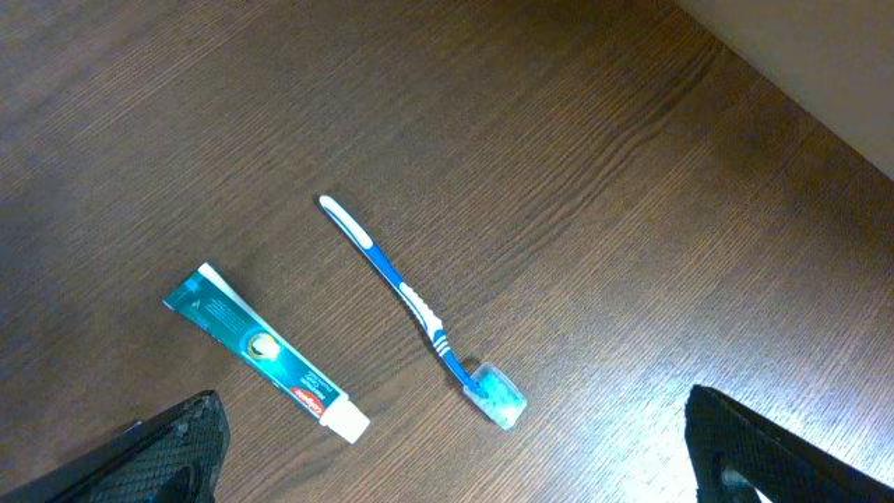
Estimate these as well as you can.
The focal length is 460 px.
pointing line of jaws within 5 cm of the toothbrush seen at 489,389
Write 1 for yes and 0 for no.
0
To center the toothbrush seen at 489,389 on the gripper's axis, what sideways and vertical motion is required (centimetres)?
Move 2.7 cm to the right and 11.5 cm down.
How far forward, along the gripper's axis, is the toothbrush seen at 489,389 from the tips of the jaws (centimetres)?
13.9 cm more.
